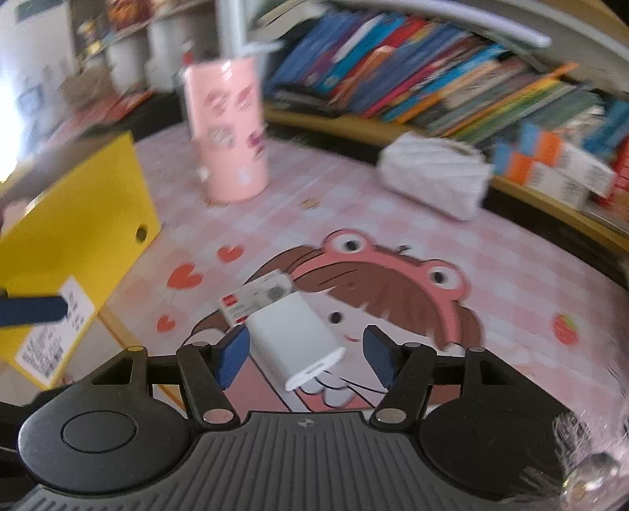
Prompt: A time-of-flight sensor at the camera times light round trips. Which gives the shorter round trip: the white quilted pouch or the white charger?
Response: the white charger

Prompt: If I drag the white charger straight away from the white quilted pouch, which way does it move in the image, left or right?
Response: left

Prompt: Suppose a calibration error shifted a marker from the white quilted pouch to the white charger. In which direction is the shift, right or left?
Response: left

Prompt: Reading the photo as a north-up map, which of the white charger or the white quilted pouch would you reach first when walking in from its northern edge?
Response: the white quilted pouch

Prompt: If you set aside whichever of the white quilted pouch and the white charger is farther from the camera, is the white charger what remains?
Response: yes

